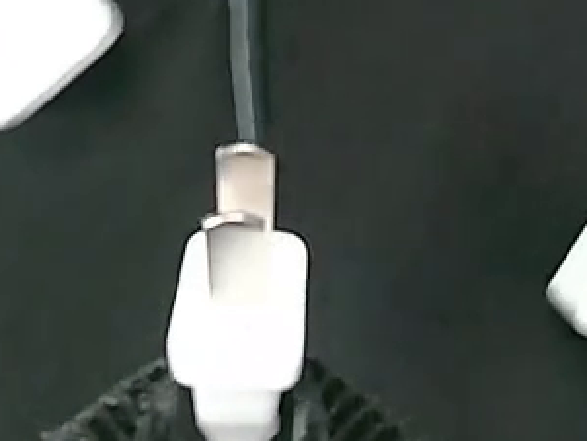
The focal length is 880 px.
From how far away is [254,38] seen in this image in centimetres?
18.5

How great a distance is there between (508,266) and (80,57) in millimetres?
106

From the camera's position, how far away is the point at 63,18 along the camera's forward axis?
159 mm

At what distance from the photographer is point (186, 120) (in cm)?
18.6

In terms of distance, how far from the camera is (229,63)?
0.607 feet

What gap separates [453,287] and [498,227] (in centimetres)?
1.7

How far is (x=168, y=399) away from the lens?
0.372 ft

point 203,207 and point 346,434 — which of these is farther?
point 203,207

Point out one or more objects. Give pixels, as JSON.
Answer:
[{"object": "white two-prong plug", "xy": [234, 311]}]

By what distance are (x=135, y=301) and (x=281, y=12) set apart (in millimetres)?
69

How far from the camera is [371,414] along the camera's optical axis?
11.1 centimetres

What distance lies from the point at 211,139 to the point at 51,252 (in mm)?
42

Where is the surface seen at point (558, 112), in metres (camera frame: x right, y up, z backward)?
(0.059, 0.024, -0.198)

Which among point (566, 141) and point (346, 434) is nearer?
point (346, 434)

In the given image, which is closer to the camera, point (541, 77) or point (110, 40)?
point (110, 40)

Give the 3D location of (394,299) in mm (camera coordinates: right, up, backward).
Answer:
(23, -18, -203)

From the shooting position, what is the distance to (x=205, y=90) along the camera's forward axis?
186mm

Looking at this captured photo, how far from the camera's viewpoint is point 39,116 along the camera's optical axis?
7.18 inches
